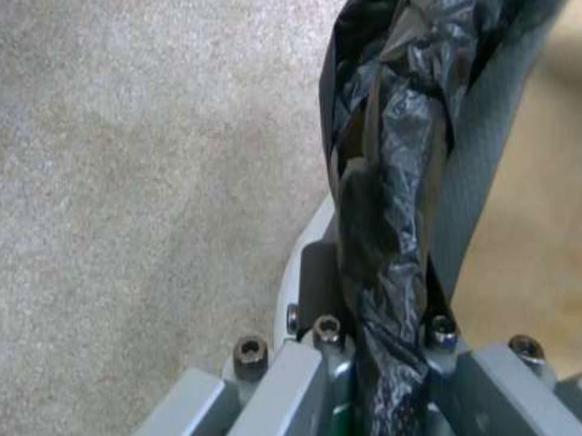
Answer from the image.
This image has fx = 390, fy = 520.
Tell me which of the surface at (410, 273) and the surface at (235, 206) is more distant from the lens.
Answer: surface at (235, 206)
Of the surface at (39, 327) and the surface at (251, 217), which sits deeper in the scene?
Answer: surface at (251, 217)
What depth does the camera see the surface at (89, 91) at? Answer in centimeters. Digits only.
Answer: 30.0
depth of the surface at (49, 305)
Answer in centimeters. Digits only.
Answer: 28.5
